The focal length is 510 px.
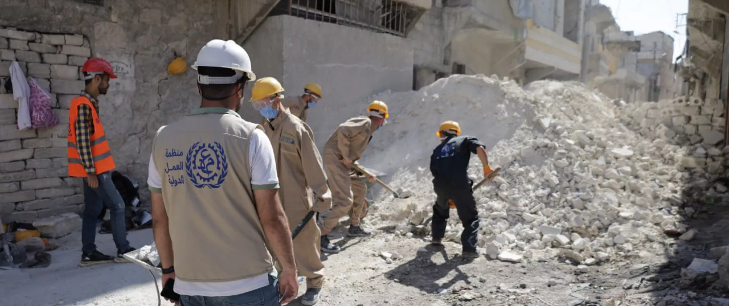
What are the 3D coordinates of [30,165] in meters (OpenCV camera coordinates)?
(-3.88, 0.15, 5.93)

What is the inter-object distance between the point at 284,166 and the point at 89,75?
2.10 m

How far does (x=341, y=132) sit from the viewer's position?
18.2 ft

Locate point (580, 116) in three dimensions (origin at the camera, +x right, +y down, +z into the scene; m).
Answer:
(3.75, -0.63, 8.85)

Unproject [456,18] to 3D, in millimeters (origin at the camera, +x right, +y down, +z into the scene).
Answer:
(2359, -3439, 13039)

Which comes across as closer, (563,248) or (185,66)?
(563,248)

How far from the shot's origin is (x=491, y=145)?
24.4 feet

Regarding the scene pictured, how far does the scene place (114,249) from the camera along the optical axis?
5.23m

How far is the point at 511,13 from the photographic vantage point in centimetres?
1525

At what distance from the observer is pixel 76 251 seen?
514 cm

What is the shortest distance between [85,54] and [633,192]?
727 cm

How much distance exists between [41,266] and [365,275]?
2974 millimetres

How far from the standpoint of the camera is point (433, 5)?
12.8 meters

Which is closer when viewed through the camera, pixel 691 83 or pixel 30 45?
pixel 30 45

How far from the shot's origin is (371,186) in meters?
6.67

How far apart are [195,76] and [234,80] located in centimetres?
609

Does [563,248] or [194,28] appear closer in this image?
[563,248]

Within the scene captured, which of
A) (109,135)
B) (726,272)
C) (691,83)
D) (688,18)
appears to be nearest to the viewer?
(726,272)

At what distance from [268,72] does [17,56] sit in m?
3.23

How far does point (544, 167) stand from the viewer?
6.71 metres

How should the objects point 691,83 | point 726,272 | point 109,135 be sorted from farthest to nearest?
point 691,83, point 109,135, point 726,272

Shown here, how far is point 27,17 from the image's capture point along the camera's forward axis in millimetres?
5871

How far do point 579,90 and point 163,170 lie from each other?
10.8 metres
